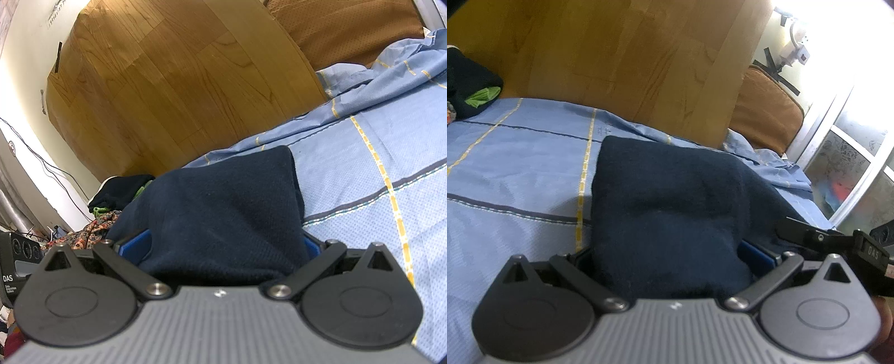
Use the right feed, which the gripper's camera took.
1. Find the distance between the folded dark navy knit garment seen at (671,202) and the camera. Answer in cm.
13
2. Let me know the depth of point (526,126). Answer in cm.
24
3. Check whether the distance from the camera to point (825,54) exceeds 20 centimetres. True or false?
true
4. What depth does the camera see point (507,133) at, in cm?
21
